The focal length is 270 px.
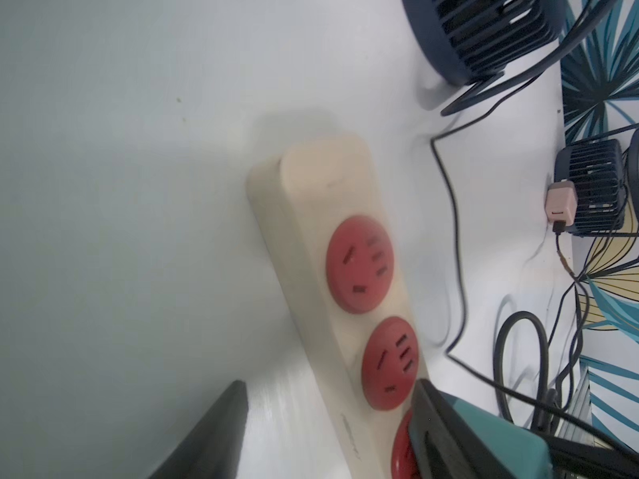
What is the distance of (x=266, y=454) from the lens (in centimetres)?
11.1

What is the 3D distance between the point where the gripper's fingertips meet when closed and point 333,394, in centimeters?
2.6

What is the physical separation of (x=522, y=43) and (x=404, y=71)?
0.079 m

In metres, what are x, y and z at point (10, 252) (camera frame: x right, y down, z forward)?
(-0.079, 0.003, 0.071)

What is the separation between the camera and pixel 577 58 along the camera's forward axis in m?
0.457

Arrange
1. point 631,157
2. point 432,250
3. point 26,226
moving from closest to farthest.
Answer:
point 26,226, point 432,250, point 631,157

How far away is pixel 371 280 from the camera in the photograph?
0.107 metres

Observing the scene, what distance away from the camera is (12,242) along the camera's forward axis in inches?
2.82

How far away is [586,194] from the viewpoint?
1.231 ft

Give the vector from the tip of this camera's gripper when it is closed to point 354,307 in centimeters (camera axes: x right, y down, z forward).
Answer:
(1.0, -2.6, 0.6)

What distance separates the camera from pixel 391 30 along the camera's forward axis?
0.167 m

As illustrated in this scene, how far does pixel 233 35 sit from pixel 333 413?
15.8 centimetres

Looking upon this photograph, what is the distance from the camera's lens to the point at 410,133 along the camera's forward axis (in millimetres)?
176

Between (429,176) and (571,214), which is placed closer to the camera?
(429,176)

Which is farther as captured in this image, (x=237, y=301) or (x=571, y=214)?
(x=571, y=214)

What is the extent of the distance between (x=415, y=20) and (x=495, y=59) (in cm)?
6.2

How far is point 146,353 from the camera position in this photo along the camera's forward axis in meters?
0.088

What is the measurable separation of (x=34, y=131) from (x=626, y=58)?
0.708 m

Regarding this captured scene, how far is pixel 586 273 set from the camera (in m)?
0.494

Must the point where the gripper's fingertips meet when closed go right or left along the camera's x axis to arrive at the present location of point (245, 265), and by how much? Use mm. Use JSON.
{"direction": "left", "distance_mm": 33}

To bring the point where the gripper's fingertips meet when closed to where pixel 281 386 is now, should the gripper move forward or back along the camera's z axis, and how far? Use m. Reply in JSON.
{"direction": "forward", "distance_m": 0.020}

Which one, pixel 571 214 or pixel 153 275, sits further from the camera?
pixel 571 214

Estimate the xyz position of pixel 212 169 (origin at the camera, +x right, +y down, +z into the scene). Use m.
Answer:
(-0.040, -0.024, 0.101)

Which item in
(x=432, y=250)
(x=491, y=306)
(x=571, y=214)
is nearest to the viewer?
(x=432, y=250)

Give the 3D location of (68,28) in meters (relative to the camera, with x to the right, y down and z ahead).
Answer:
(-0.071, -0.056, 0.079)

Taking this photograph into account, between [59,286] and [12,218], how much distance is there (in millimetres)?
19

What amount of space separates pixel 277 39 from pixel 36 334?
12.9 centimetres
